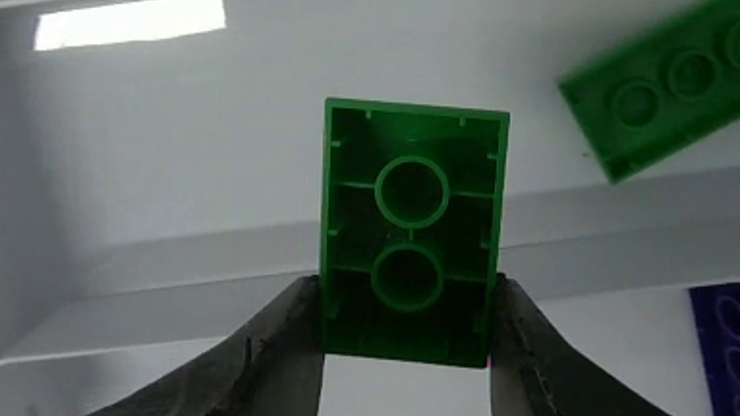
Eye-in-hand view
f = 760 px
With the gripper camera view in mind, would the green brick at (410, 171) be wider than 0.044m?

no

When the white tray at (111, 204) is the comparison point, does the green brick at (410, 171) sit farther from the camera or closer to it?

closer

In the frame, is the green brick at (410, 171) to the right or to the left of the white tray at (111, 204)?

right

